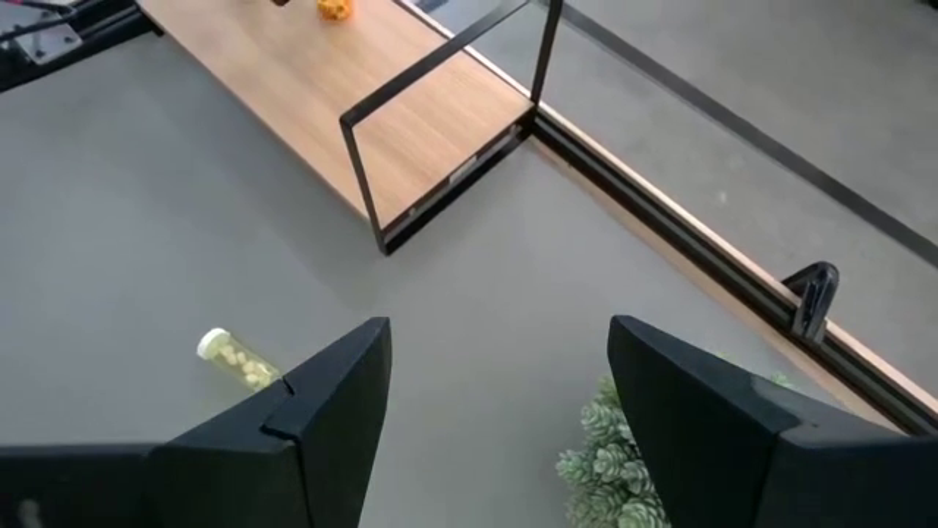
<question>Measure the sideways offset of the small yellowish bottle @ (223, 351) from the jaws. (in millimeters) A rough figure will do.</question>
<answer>left 207</answer>
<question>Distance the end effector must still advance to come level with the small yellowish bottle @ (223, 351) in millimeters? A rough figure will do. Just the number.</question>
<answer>238</answer>
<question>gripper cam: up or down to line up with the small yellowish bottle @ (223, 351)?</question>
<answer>down</answer>
